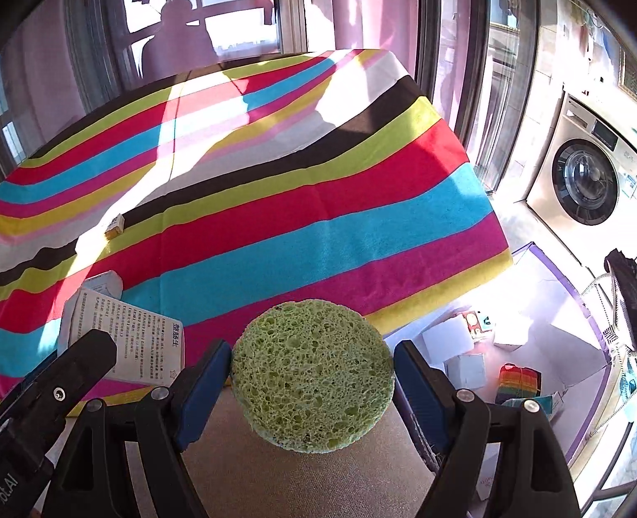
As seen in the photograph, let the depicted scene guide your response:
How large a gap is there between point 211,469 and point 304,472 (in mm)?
56

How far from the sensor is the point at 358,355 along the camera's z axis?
111 mm

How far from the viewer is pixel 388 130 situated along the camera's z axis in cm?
29.8

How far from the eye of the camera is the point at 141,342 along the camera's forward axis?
100 millimetres

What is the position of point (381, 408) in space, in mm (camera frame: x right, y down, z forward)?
(28, 65, 96)

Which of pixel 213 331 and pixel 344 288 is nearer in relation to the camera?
pixel 213 331

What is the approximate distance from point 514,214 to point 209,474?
171.5cm

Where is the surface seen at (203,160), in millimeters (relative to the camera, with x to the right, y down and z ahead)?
(-178, -156, 349)

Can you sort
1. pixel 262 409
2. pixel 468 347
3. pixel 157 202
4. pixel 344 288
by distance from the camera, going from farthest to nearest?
pixel 157 202
pixel 468 347
pixel 344 288
pixel 262 409

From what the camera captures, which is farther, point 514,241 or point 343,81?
point 514,241

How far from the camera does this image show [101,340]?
0.073 m

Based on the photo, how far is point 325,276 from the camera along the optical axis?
20.4 cm

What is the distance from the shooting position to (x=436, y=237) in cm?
23.2

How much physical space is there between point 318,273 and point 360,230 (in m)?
0.063

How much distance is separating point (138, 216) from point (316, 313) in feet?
0.958

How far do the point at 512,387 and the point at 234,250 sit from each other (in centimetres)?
36.9

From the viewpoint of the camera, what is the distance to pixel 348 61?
34.4cm

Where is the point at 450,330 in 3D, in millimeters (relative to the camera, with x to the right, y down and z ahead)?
(162, 85, 275)

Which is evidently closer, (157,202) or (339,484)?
(339,484)

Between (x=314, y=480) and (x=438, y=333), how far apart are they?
23.9 cm

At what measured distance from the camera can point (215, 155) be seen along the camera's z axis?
0.352 meters

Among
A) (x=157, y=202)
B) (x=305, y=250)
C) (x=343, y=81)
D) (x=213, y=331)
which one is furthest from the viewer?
(x=343, y=81)

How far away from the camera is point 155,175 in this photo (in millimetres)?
338
